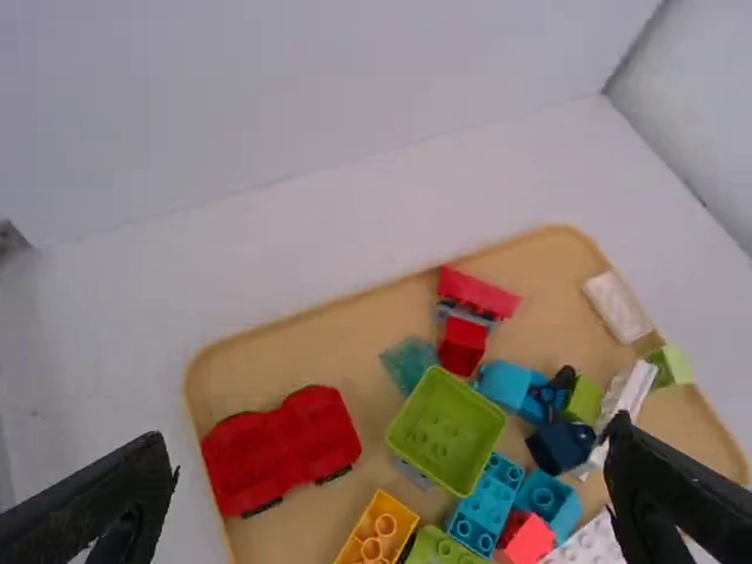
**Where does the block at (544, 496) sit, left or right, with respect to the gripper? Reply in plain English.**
My answer: right.

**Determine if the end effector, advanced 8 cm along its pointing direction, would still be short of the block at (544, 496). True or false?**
true

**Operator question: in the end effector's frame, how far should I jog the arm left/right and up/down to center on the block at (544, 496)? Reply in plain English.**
It's 10.8 cm to the right and 19.5 cm down in the gripper's frame.

